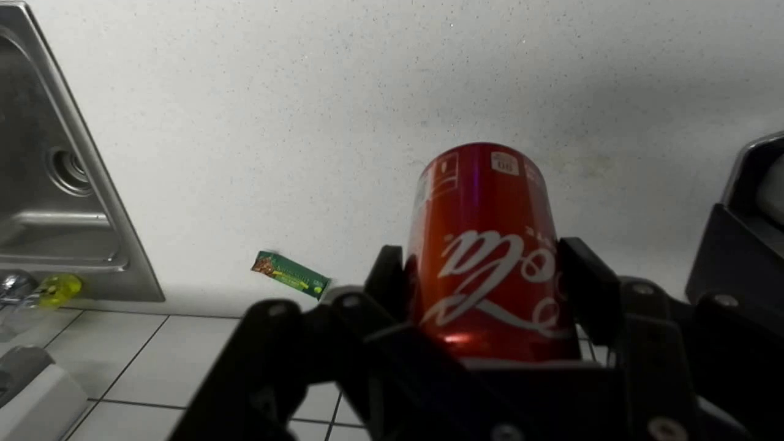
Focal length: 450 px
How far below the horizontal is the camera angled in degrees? 56
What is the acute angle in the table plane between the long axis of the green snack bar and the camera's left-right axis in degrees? 23
